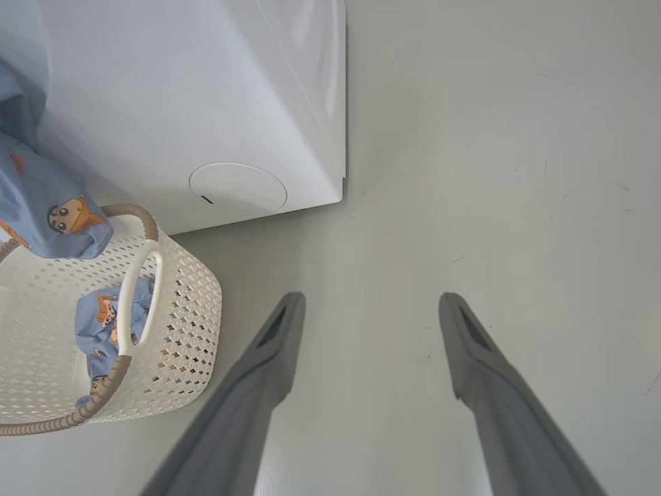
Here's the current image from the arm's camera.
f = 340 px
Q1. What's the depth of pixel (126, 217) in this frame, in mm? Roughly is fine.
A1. 376 millimeters

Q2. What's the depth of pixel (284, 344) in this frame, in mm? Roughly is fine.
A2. 79 millimeters

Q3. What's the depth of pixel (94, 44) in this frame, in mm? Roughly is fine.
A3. 239 millimeters

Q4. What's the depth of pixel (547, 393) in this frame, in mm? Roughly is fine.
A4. 280 millimeters

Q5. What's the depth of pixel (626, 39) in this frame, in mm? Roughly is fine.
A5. 373 millimeters

